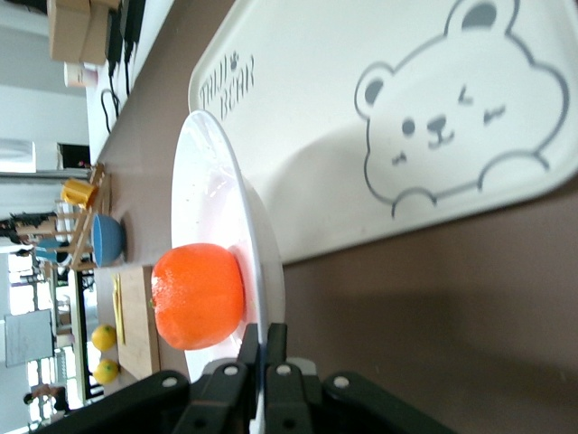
In this photo, of pixel (x=464, y=211) and the tray at (x=361, y=91), the one closer to the camera is pixel (x=464, y=211).
When the plate at (x=208, y=200) and pixel (x=135, y=413) are compared by distance to the camera, the closer is pixel (x=135, y=413).
The plate at (x=208, y=200) and the tray at (x=361, y=91) are 13.9 centimeters apart.
Checking pixel (x=146, y=195) against pixel (x=496, y=278), the farther from the camera turns out to be pixel (x=146, y=195).
